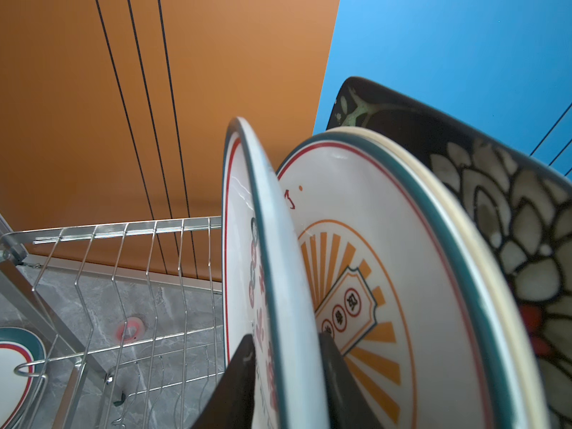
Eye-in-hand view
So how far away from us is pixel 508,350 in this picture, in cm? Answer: 5.2
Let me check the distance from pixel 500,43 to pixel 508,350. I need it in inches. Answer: 14.5
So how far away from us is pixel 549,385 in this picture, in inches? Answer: 3.0
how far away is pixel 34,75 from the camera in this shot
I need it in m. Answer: 0.325
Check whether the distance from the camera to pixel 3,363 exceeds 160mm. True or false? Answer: True
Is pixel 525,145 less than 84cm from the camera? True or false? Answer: True
